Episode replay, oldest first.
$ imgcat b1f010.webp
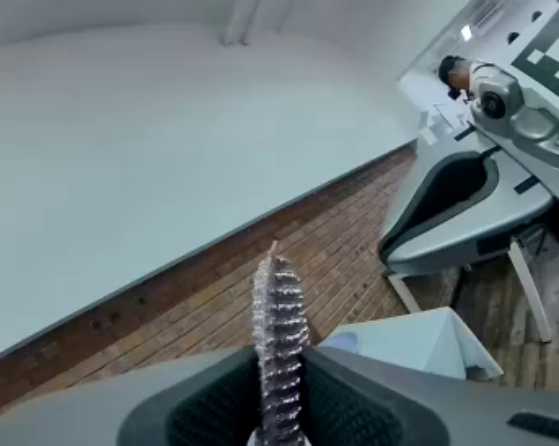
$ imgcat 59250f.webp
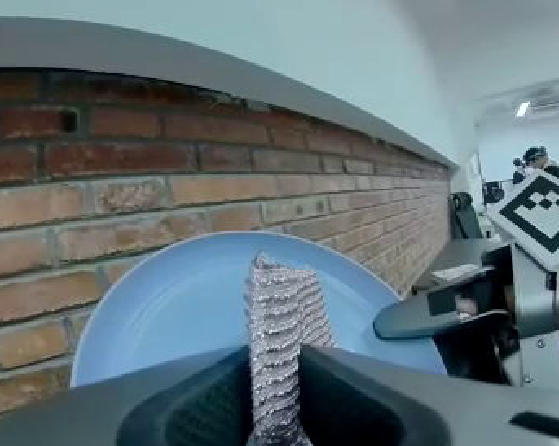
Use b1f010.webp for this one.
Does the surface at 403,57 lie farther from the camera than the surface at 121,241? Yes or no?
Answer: yes
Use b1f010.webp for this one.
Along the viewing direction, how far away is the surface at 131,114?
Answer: 96.8 cm
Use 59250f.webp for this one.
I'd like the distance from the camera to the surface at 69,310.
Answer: 24.7 cm
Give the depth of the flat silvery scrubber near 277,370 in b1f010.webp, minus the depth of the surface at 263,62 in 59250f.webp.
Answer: -24.5 cm
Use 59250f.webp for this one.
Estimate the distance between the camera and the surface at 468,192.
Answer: 220.7 cm
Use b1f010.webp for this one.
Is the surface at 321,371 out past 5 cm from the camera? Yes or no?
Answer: yes
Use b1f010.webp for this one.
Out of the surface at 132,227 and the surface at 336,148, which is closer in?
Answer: the surface at 132,227
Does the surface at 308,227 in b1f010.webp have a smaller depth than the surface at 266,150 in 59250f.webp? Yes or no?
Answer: no
